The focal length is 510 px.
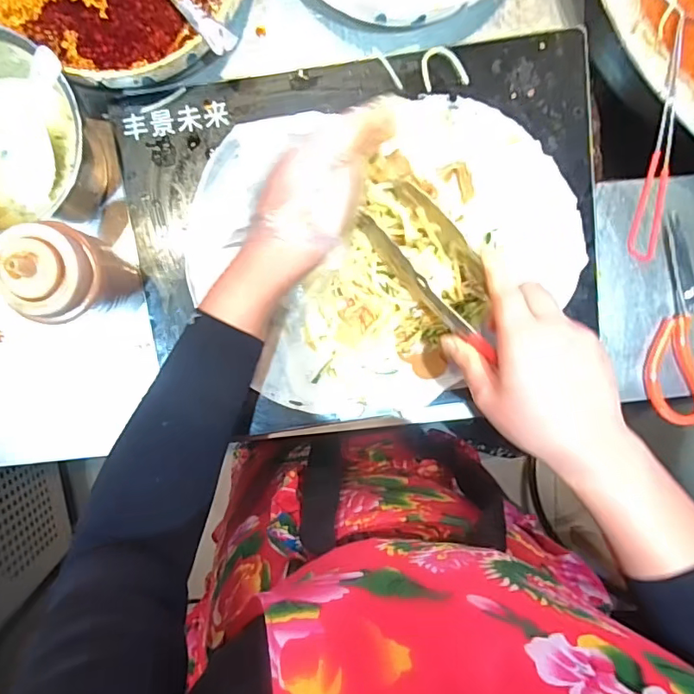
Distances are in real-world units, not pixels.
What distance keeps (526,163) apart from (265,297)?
271mm

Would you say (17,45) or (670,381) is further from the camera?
(670,381)

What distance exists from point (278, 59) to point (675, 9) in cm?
31.9

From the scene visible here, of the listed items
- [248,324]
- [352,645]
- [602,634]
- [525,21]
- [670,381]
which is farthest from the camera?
[670,381]

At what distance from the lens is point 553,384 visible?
349 millimetres

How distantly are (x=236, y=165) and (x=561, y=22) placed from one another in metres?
0.306

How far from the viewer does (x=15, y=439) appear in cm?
45.4

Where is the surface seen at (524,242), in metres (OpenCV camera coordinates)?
(0.149, -0.087, 0.472)

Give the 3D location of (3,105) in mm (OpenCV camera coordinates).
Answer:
(-283, -197, 410)

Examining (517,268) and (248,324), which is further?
(517,268)

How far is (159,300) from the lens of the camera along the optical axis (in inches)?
17.31

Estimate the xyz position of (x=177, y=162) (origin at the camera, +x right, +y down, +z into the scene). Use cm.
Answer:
(-14.5, -15.4, 43.5)

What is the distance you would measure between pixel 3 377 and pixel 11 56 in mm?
267

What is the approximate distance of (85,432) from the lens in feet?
1.591

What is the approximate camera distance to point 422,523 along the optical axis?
0.384m

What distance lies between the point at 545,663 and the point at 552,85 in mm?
446

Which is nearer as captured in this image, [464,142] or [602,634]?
[602,634]

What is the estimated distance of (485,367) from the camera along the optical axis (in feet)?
1.212

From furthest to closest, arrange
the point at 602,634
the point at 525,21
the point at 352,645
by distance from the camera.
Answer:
the point at 525,21 > the point at 602,634 > the point at 352,645

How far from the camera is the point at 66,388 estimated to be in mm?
477

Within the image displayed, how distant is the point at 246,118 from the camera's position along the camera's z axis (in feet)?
1.452

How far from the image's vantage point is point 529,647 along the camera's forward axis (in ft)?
0.696

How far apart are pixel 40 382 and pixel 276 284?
29.2 centimetres
